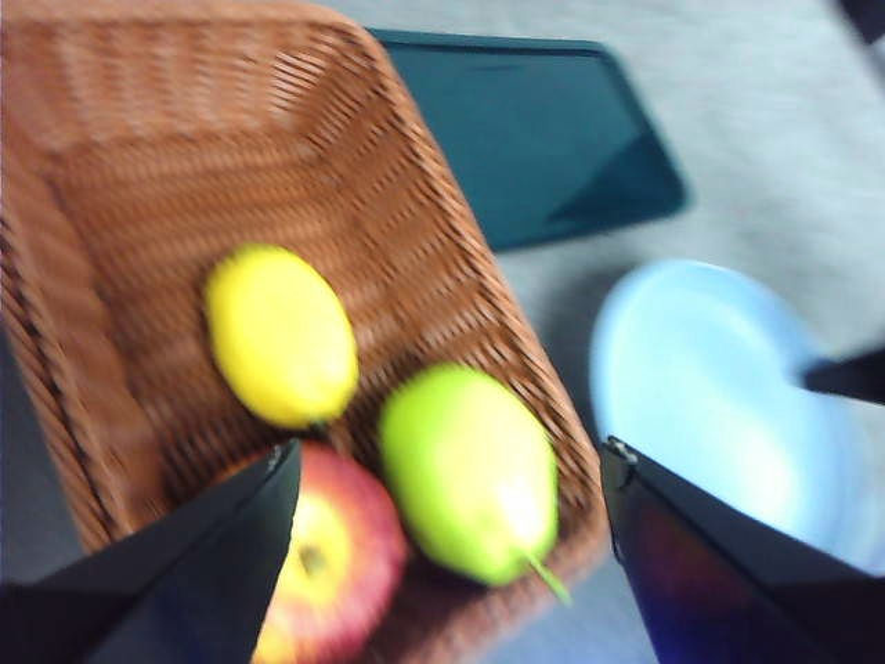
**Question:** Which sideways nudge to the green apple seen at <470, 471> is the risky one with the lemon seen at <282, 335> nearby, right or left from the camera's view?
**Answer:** Left.

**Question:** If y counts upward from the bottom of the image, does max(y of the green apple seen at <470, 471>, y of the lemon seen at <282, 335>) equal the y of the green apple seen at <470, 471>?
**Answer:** No.

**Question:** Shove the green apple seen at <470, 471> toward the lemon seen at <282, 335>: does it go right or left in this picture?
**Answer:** Left.

